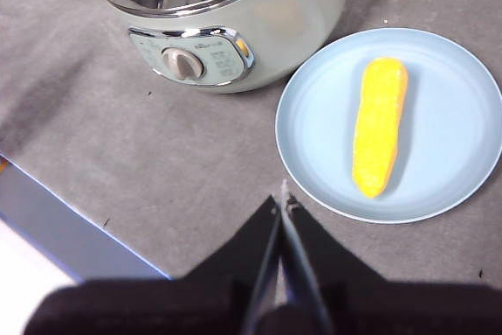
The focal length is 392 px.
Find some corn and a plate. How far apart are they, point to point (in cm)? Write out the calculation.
Corn: at (379, 124), depth ≈ 33.9 cm
Plate: at (450, 93), depth ≈ 37.0 cm
Gap in the image plane ≈ 8.0 cm
Depth gap = 37.0 - 33.9 = 3.1 cm
Straight-line distance = √(gap in the image plane² + depth gap²) = √(8.0² + 3.1²) = 8.6 cm
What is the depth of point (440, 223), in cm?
32.4
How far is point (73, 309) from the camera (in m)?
0.052
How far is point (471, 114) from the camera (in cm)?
35.5
